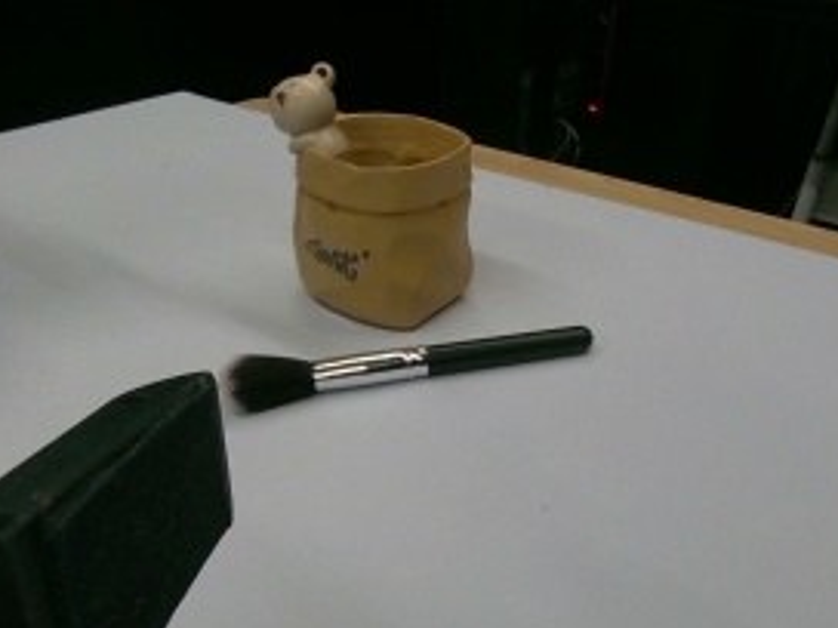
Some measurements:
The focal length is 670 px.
Question: Camera-to-tan cup at (x=383, y=217) range? Tell me briefly.
Answer: Close to 27.2 centimeters.

Question: Ignore everything else; how wide is the tan cup at (x=383, y=217)? Tell me briefly.
Answer: Approximately 7.7 centimeters.

Question: Please estimate how far the tan cup at (x=383, y=217) lies from the black makeup brush at (x=411, y=361). Tell me briefly.
Answer: Straight line: 6.0 centimeters.

